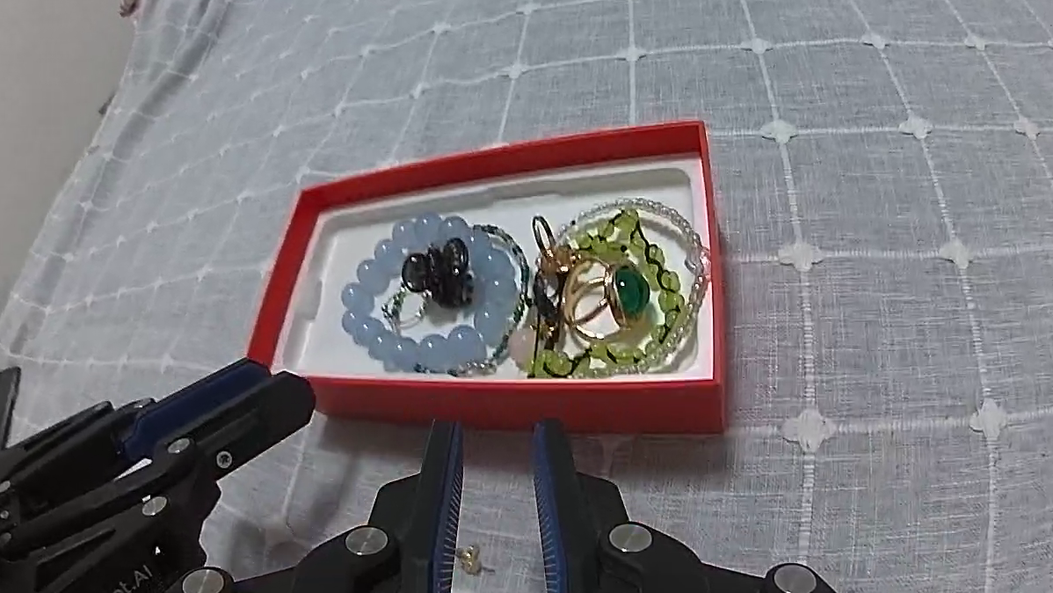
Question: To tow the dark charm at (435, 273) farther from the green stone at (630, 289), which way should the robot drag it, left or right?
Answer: Left

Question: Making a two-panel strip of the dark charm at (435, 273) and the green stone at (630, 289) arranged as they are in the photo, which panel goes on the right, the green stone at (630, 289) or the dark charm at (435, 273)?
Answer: The green stone

